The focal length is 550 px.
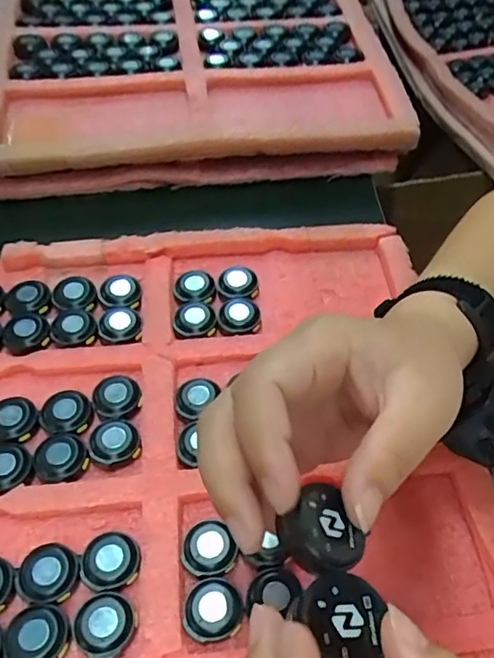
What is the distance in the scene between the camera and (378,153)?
1.684ft

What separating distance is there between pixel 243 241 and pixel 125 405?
16.5 centimetres

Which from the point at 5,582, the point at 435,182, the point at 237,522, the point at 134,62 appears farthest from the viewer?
the point at 435,182

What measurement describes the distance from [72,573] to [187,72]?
45.9 centimetres

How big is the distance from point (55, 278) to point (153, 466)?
18.8 cm

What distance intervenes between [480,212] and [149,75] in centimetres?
34.0

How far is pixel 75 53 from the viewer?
1.897ft

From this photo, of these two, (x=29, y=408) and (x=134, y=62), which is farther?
(x=134, y=62)

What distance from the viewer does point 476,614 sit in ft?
0.880

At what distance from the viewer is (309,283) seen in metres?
0.426

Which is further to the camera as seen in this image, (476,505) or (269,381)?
(476,505)

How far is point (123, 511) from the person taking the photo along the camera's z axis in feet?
1.018

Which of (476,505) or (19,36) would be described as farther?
(19,36)

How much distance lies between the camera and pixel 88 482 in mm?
311

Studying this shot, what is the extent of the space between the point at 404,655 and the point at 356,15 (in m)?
0.655

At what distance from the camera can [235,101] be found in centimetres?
53.8

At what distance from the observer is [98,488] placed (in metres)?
0.308

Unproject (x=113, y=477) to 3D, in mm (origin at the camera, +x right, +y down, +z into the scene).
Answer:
(-76, 86, 316)

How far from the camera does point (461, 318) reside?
0.267 metres

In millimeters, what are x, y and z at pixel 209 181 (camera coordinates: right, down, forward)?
(-32, -131, 514)

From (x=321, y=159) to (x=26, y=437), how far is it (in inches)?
13.40

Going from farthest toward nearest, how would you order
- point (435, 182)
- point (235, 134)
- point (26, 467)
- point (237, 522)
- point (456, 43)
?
point (456, 43) → point (435, 182) → point (235, 134) → point (26, 467) → point (237, 522)

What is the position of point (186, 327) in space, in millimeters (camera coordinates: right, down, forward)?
(-41, 0, 382)
